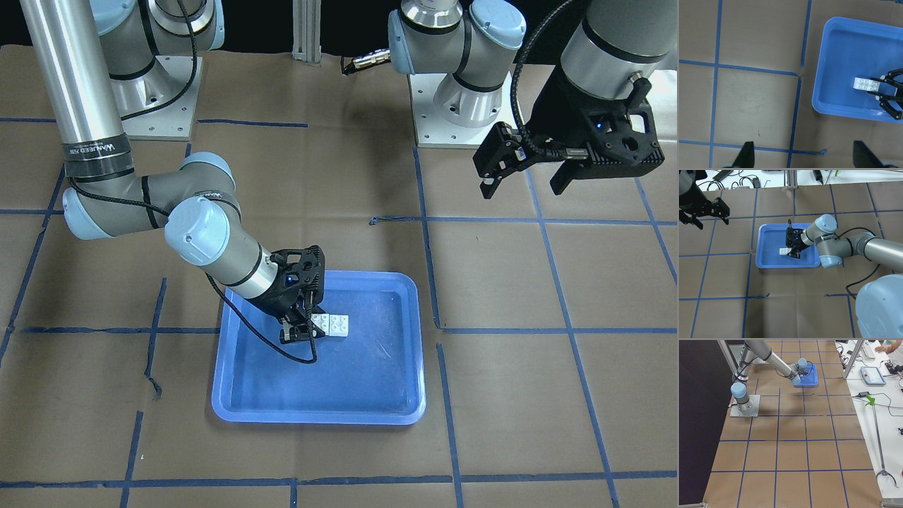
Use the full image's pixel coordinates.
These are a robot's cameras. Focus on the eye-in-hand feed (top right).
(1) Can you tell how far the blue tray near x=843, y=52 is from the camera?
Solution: The camera is 47.1 cm from the blue tray near x=843, y=52.
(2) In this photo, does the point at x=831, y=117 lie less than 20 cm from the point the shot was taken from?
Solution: Nope
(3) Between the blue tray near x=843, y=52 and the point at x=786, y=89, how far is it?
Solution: roughly 19.9 cm
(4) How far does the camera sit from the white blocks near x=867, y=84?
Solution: Maybe 46.8 cm.
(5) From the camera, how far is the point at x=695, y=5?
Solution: Close to 43.8 cm.
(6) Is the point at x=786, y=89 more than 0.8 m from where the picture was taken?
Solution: Nope
